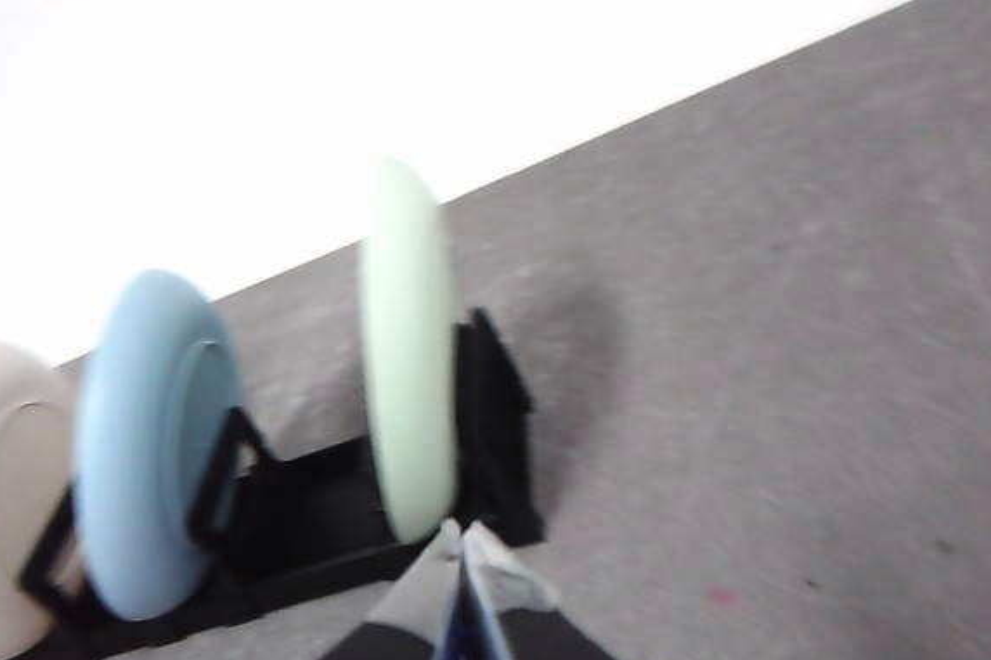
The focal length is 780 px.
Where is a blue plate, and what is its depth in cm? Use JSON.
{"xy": [160, 392], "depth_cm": 38.3}
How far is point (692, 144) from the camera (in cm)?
63.9
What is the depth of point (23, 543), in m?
0.466
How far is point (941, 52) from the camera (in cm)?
57.4
